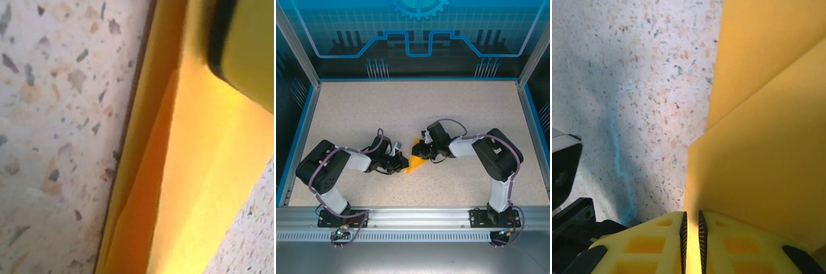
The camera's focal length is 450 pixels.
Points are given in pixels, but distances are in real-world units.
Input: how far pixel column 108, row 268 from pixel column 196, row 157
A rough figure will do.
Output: 3 cm.
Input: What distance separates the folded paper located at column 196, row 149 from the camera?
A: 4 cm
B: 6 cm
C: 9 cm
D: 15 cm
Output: C
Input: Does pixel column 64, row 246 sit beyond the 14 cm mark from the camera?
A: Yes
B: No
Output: B
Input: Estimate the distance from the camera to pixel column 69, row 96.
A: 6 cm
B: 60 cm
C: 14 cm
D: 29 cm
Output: A
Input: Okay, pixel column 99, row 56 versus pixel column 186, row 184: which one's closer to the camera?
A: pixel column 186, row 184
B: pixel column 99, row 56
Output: B
